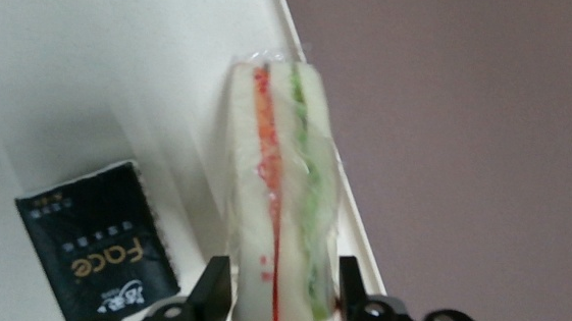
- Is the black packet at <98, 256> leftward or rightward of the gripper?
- left
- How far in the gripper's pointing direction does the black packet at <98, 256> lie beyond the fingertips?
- 3 centimeters
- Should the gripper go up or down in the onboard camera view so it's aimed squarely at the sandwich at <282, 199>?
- up
